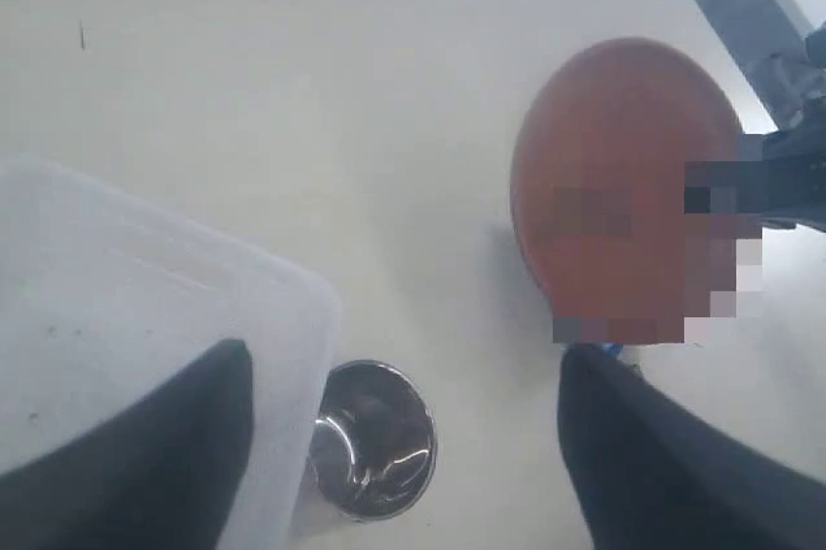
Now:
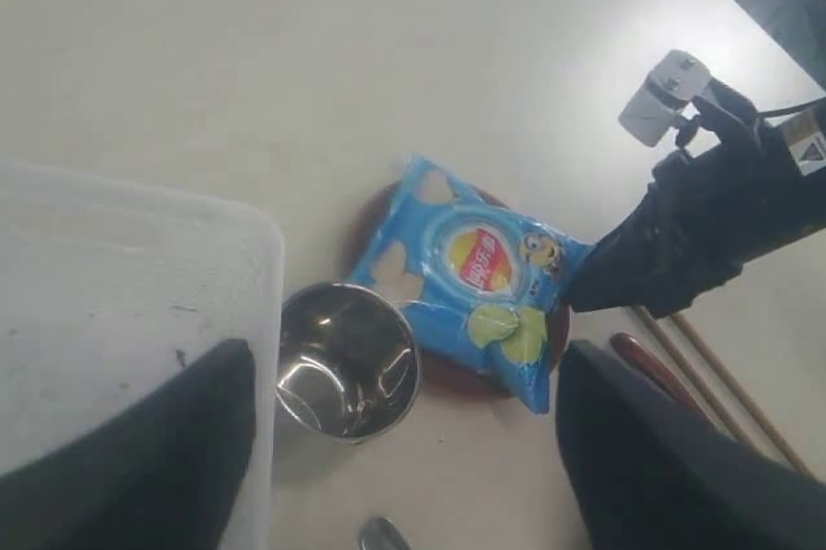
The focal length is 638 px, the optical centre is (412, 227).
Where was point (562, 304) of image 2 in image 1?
hidden
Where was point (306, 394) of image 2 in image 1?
[320, 457]
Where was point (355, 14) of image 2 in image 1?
[445, 99]
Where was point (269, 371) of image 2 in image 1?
[306, 441]
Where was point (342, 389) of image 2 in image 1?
[353, 461]
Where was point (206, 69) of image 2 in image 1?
[303, 122]
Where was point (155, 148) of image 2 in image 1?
[242, 187]
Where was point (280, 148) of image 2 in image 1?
[350, 211]
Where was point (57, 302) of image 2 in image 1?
[125, 312]
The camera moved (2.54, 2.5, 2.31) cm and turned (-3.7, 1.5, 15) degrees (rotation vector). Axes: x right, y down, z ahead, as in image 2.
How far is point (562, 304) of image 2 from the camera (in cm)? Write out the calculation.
In image 1: hidden, so can't triangulate
Depth by eye ~ 40.0 cm
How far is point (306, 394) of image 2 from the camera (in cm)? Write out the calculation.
In image 1: (320, 457)
Lens distortion: small
Without the rotation = (320, 457) rotated by (3.7, -1.5, -15) degrees = (362, 430)
Disparity in x = 362 - 306 = 56 px
Pixels from centre = 362 - 412 = -50 px
Depth = (focal length * move right - pixels from centre * move ahead) / disparity = (638 * 2.54 - (-50) * 2.31) / 56 = (1620.52 - (-115.5)) / 56 = 1736.02 / 56 = 31.0 cm
